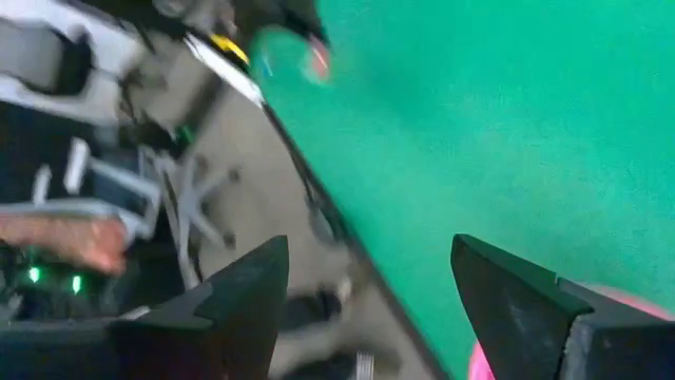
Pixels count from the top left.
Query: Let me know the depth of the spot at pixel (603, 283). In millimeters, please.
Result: about 306 mm
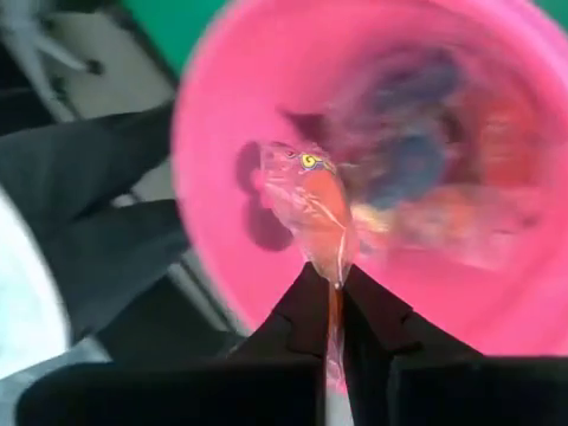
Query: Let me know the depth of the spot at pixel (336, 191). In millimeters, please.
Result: about 112 mm
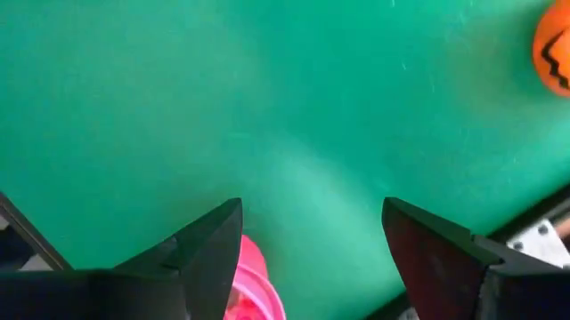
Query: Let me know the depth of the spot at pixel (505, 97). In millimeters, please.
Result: about 305 mm
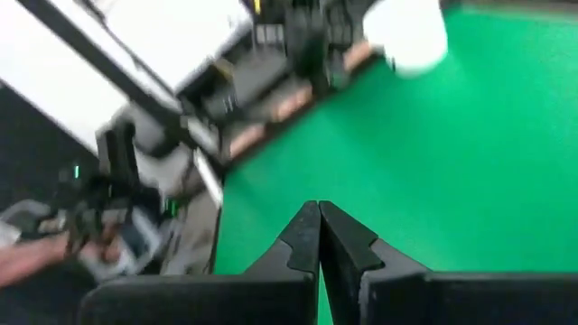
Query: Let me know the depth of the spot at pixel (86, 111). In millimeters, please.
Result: about 2750 mm
